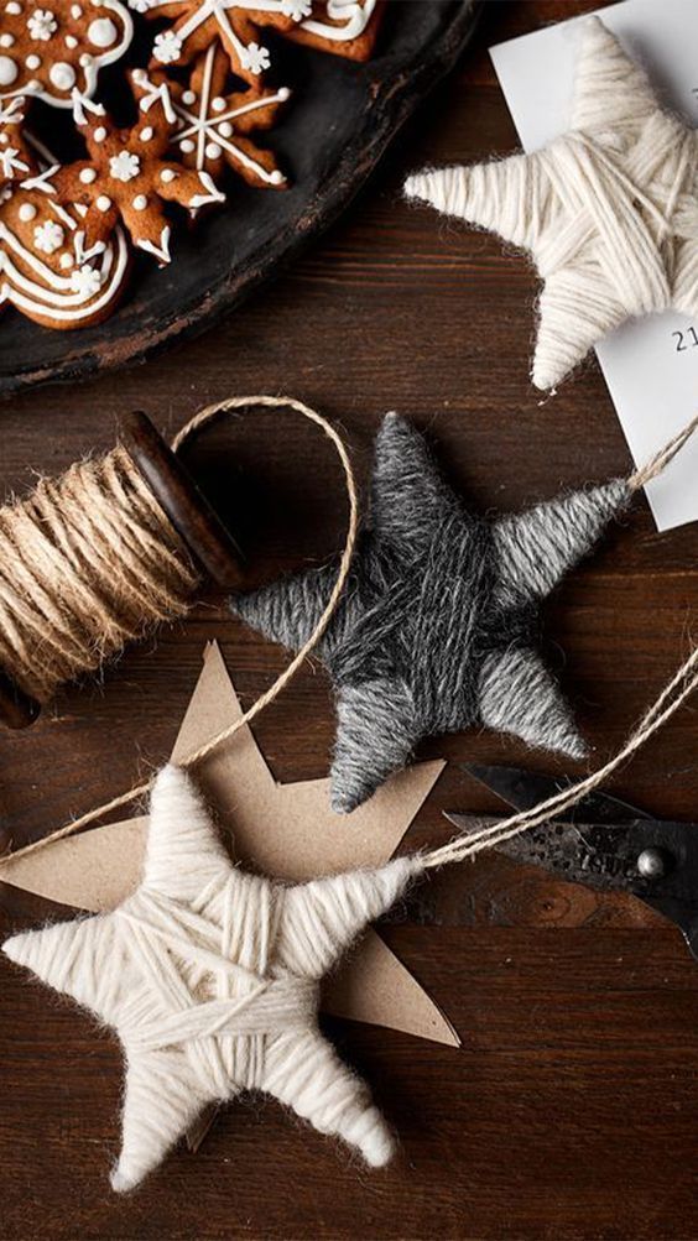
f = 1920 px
Not the length, the width: how wide is the gingerbread cookie near (133, 171) in cm?

6.4

Am I right that the scissor blade near (568, 849) is wider than 4.5 cm? Reply YES or NO.

NO

how long is the scissor blade near (568, 849) actually, not in the image
Use cm.

6.6

